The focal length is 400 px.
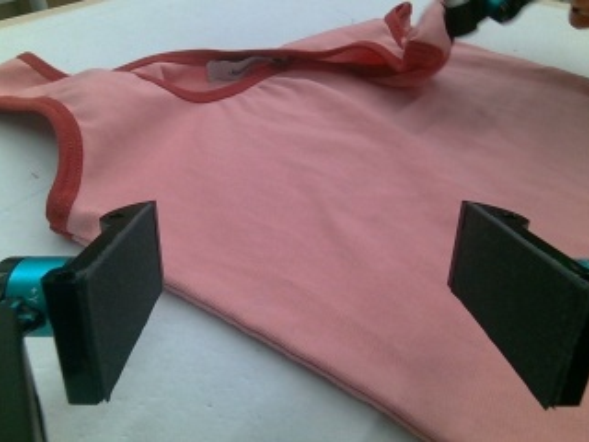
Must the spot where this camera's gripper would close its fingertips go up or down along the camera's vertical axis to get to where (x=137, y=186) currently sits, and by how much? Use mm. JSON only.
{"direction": "up", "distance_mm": 23}

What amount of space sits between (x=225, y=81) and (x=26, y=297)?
0.700ft

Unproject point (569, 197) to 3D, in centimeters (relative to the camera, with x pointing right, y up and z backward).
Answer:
(13.7, 1.1, -20.6)

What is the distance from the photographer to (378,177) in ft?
0.669

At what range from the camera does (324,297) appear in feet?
0.484

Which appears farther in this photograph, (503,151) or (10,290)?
(503,151)

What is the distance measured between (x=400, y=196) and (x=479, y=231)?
0.099 metres

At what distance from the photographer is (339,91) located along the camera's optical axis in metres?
0.261

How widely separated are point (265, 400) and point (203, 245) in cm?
6.6

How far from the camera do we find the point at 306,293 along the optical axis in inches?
5.82

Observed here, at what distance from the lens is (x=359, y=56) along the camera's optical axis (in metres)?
0.268

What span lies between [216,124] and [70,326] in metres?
0.178

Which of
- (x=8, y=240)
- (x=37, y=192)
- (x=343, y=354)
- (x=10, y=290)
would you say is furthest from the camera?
(x=37, y=192)

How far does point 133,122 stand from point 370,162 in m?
0.122

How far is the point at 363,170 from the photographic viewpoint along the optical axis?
0.207 meters

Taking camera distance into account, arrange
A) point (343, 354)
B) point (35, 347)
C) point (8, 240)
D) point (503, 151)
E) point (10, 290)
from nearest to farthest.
point (10, 290) → point (35, 347) → point (343, 354) → point (8, 240) → point (503, 151)

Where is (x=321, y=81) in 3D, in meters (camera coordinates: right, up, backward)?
(0.018, 0.093, -0.268)

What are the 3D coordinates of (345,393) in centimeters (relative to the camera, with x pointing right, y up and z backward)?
(1.5, -5.3, -12.3)

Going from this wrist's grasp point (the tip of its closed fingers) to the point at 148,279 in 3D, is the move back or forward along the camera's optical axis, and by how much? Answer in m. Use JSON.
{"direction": "back", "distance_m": 0.023}

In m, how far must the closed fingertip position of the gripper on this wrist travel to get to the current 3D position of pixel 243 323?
0.041

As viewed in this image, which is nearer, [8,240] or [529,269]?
[529,269]

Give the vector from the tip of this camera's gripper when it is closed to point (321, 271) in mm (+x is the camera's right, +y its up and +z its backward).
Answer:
(7, -12, -42)

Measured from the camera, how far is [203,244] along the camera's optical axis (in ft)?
0.526

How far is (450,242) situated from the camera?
0.576 ft

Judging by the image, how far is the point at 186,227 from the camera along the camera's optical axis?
16.6 centimetres

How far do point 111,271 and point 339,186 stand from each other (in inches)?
5.38

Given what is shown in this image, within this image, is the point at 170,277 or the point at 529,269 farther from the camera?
the point at 170,277
